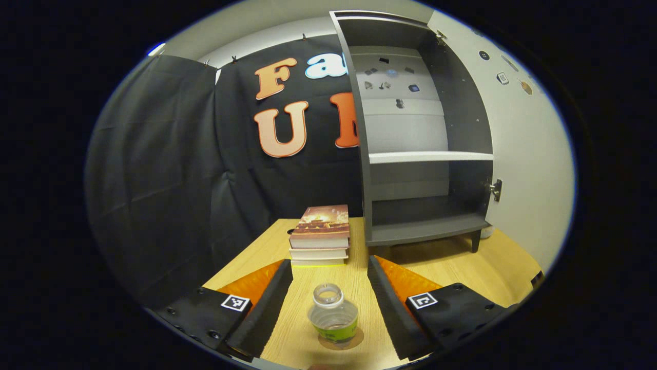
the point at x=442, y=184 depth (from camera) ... 0.525 metres.
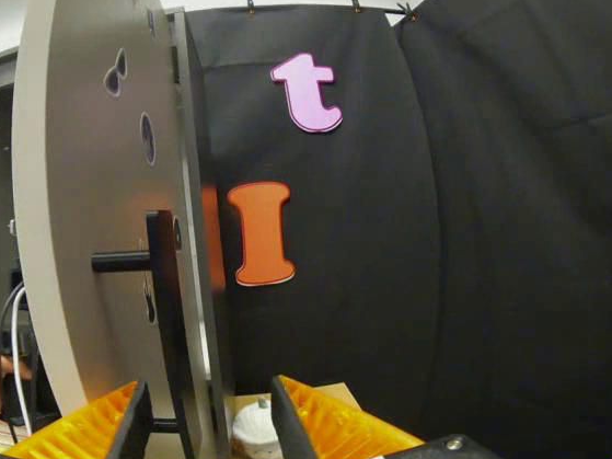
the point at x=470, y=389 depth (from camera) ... 0.874 metres.
